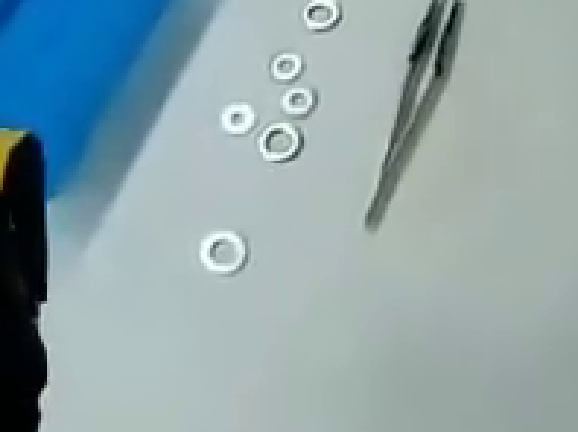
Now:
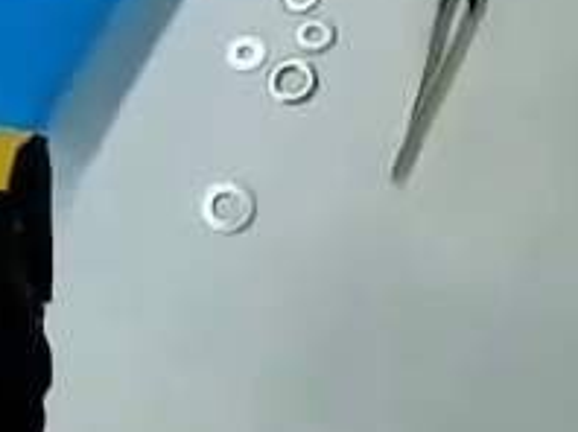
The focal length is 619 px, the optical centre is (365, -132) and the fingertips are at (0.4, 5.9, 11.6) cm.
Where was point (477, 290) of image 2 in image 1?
[448, 320]
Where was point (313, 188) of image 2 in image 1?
[301, 237]
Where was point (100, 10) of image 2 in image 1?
[109, 81]
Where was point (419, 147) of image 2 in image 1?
[391, 196]
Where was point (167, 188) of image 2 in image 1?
[169, 240]
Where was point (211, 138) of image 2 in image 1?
[208, 195]
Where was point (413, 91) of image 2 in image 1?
[384, 148]
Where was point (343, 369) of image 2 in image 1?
[328, 390]
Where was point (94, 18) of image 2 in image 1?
[104, 88]
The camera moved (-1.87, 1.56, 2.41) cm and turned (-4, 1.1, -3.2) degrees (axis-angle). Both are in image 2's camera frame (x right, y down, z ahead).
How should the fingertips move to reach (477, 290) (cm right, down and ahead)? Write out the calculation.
Match in image 1: (448, 320)
Lens distortion: too large to triangulate
Depth by eye ≈ 16.4 cm
Right of the camera ≈ 3.6 cm
Down from the camera ≈ 13.7 cm
From the fingertips = (right, down, depth) - fingertips = (3.6, 13.7, 16.4) - (0.4, 5.9, 11.6) = (3.2, 7.8, 4.8) cm
Between the fingers? no
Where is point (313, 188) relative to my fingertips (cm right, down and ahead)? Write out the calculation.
Match in image 1: (301, 237)
Lens distortion: too large to triangulate
Depth by eye ≈ 19.4 cm
Right of the camera ≈ -1.8 cm
Down from the camera ≈ 11.1 cm
From the fingertips = (right, down, depth) - fingertips = (-1.8, 11.1, 19.4) - (0.4, 5.9, 11.6) = (-2.2, 5.2, 7.8) cm
Between the fingers? no
